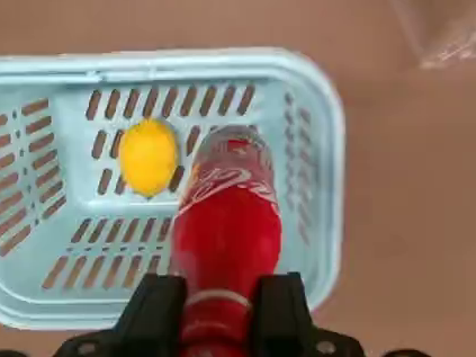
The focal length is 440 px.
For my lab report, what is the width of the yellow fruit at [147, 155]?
approx. 6.2 centimeters
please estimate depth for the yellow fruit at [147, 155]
approx. 45.9 centimeters
